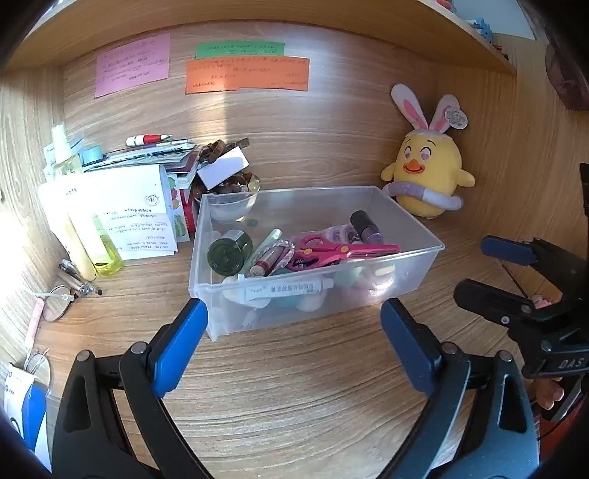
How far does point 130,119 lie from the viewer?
0.886 ft

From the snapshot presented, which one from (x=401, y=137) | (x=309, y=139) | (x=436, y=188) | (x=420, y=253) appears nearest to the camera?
(x=420, y=253)

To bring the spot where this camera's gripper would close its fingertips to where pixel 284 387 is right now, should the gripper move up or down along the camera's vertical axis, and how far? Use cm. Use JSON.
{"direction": "down", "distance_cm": 9.2}

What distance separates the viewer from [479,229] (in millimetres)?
349

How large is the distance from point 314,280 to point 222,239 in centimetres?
10.8

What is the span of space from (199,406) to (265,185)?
0.371 meters

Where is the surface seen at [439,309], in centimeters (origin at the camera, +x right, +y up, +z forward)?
(18.1, -8.8, 23.0)

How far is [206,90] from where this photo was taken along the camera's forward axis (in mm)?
291

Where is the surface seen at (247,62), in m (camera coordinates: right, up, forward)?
(-0.077, 0.288, 0.281)

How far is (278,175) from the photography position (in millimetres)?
417

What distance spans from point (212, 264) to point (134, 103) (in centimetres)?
31.3

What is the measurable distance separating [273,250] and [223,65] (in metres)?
0.309

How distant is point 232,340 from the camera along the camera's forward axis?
197 millimetres

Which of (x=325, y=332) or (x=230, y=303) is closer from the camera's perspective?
(x=230, y=303)

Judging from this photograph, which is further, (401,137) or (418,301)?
(401,137)

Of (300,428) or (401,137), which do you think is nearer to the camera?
(300,428)

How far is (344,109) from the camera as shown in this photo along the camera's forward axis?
374mm

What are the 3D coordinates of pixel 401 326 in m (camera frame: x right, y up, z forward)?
(0.046, -0.037, 0.084)

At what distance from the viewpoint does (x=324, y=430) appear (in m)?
0.130

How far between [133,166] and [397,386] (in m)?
0.348

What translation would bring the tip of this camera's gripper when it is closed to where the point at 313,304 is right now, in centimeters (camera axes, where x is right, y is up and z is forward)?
(1.8, -2.7, 7.5)

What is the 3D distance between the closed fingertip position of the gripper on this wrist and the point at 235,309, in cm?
7.2

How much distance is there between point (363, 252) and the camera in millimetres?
235

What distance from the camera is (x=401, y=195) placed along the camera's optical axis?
15.10 inches

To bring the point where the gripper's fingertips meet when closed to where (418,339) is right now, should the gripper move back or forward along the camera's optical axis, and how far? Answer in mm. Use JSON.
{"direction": "back", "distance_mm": 60}

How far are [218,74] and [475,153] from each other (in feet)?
1.646

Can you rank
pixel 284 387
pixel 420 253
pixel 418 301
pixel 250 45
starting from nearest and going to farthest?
1. pixel 284 387
2. pixel 420 253
3. pixel 418 301
4. pixel 250 45
